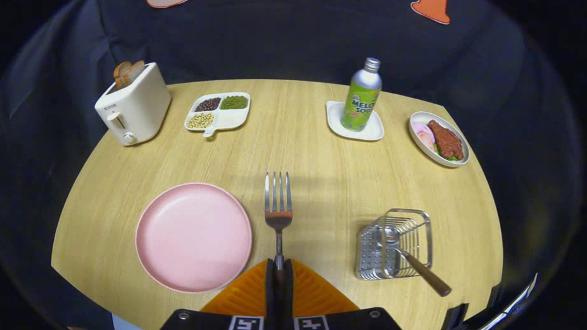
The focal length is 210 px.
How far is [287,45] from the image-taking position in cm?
56.8

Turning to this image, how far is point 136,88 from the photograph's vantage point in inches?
12.65

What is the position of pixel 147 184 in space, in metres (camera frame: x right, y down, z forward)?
(-0.296, 0.040, 0.345)

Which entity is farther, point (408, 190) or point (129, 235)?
point (408, 190)

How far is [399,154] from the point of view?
0.421 meters

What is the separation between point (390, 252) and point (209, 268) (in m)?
0.277

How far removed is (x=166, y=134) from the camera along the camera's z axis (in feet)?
1.447

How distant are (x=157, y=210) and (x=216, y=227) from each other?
11.6 cm

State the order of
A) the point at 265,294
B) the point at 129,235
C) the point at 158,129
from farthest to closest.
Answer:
the point at 158,129 > the point at 129,235 > the point at 265,294

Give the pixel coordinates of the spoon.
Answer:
[418,265]

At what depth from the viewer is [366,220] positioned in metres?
0.322

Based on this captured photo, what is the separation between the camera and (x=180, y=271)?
23.9 cm

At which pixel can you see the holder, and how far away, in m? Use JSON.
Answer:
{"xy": [394, 243], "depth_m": 0.277}

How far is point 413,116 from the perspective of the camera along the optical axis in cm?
47.4

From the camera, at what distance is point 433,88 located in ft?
2.001

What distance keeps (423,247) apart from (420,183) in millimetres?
155

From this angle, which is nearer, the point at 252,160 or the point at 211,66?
the point at 252,160

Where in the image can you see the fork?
(279, 208)

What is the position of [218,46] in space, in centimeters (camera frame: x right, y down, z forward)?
(-25.0, -48.6, 58.1)

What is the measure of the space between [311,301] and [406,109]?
0.638 metres
